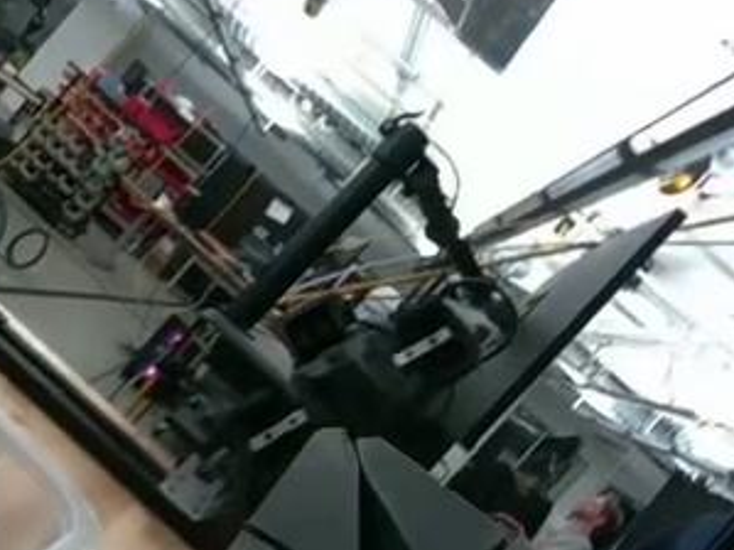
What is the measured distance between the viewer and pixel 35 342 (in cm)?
77.4

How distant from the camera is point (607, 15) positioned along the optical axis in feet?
9.103

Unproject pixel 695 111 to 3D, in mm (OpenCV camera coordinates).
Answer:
(875, -433, 2256)

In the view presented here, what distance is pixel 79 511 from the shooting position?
247mm

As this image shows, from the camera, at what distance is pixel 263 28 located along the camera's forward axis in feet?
13.131

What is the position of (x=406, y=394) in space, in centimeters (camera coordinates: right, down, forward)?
(2.7, 8.8, 58.2)

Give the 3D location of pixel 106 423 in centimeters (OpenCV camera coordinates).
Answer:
(-25.2, 14.3, 73.8)

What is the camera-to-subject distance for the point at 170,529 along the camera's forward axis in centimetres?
68.8

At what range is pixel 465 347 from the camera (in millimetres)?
606

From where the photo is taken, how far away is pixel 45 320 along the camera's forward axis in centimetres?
308.0

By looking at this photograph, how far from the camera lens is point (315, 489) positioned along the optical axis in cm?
8.4

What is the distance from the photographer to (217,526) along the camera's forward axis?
719 mm
